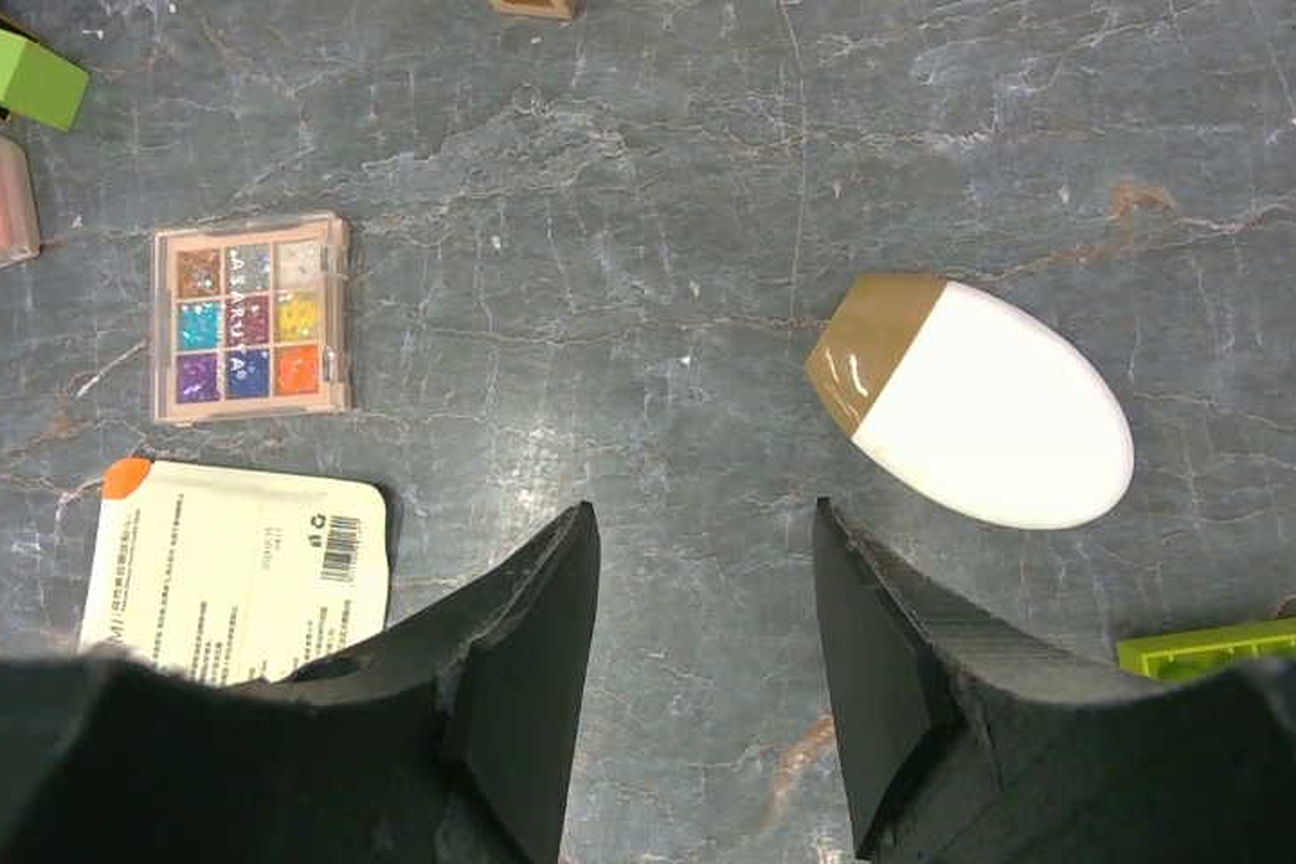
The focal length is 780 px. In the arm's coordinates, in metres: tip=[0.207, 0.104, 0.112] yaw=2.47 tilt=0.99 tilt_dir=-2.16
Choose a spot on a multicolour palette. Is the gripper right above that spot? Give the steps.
Multicolour palette: at (247, 274)
Where the gripper would land: (751, 515)
Offset right in the image ≈ -0.180 m
Offset up in the image ≈ 0.087 m
Image right, in the arm's axes = (cos(yaw), sin(yaw)) = (cos(2.47), sin(2.47)) = (-0.783, 0.622)
Image up, in the arm's axes = (-sin(yaw), cos(yaw)) = (-0.622, -0.783)
Move = offset right × image right + offset up × image up = -0.180 × (-0.783, 0.622) + 0.087 × (-0.622, -0.783) = (0.087, -0.180) m
New position = tip + move = (0.207, 0.104) + (0.087, -0.180) = (0.294, -0.076) m
Distance to move = √(0.087² + (-0.180)²) = 0.200 m
Lined up (within 0.02 m)? 0.200 ≥ 0.02, so no
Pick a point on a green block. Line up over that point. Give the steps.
Green block: at (1185, 656)
Where the gripper would land: (751, 515)
Offset right in the image ≈ 0.128 m
Offset up in the image ≈ -0.042 m
Image right, in the arm's axes = (cos(yaw), sin(yaw)) = (cos(2.47), sin(2.47)) = (-0.783, 0.622)
Image up, in the arm's axes = (-sin(yaw), cos(yaw)) = (-0.622, -0.783)
Move = offset right × image right + offset up × image up = 0.128 × (-0.783, 0.622) + (-0.042) × (-0.622, -0.783) = (-0.074, 0.113) m
New position = tip + move = (0.207, 0.104) + (-0.074, 0.113) = (0.133, 0.217) m
Distance to move = √((-0.074)² + 0.113²) = 0.135 m
Lined up to begin with (within 0.02 m)? 0.135 ≥ 0.02, so no
